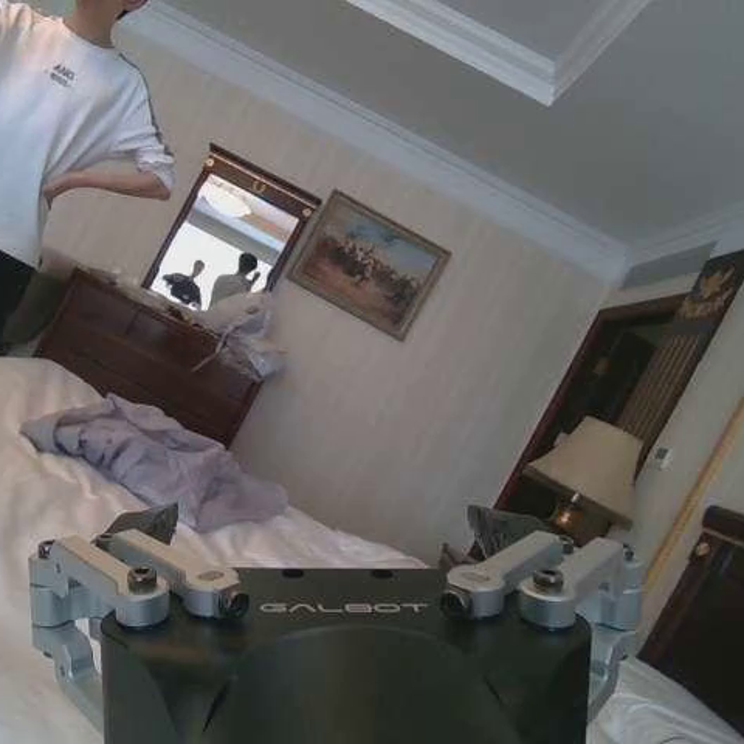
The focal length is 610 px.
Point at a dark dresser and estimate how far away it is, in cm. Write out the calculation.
Location: (137, 352)
Edge pixels: (57, 314), (248, 407)
Size in pixels = sqrt((248 - 57)^2 + (407 - 314)^2) = 212 px
Physical size: about 111.6 cm
Distance from the camera = focal length * physical size / size in pixels = 610 * 111.6 / 212 = 321.1 cm
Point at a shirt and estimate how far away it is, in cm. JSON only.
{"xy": [55, 104], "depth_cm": 153.1}
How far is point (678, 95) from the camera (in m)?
2.22
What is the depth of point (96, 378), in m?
3.19
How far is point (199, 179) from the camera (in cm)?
359.5
